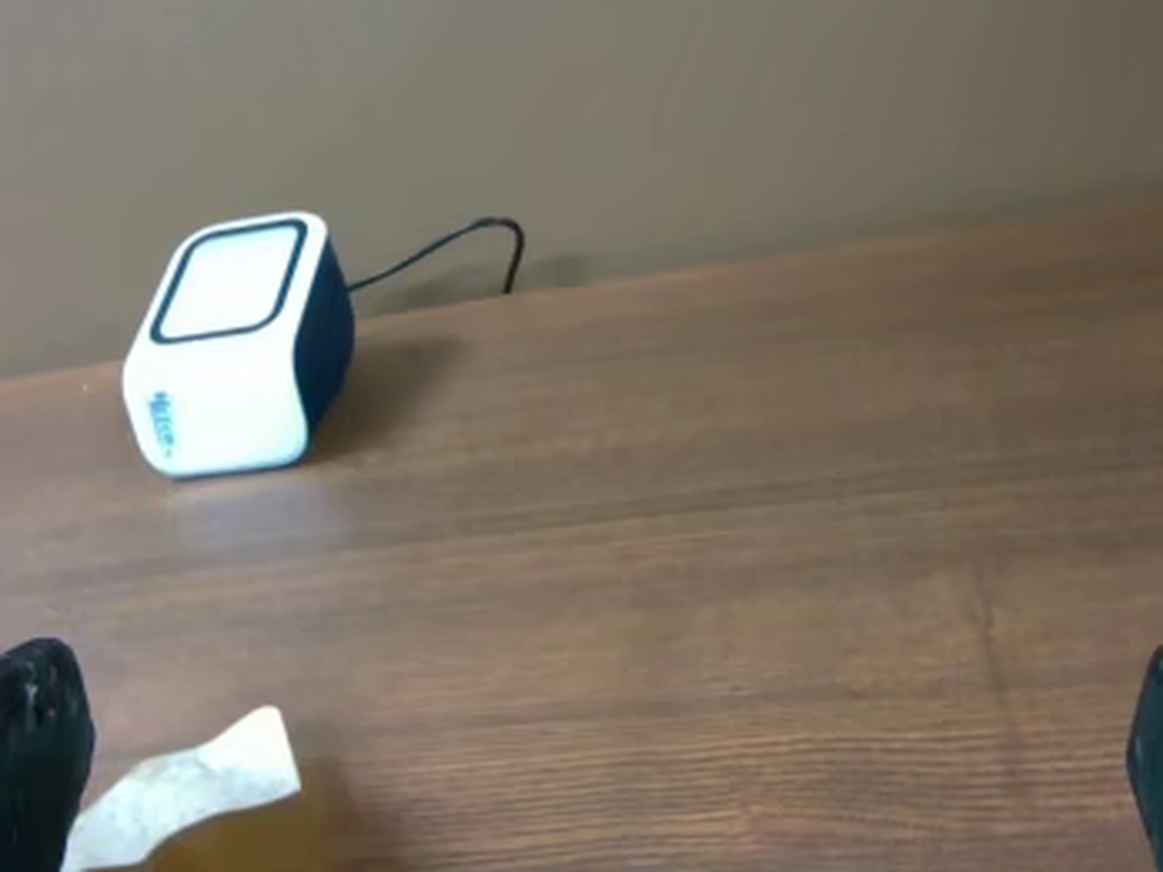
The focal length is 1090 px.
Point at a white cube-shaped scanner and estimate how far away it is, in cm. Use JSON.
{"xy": [238, 355], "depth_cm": 50.3}
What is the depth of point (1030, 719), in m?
0.306
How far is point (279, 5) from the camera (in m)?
0.592
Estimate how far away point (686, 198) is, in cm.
62.4
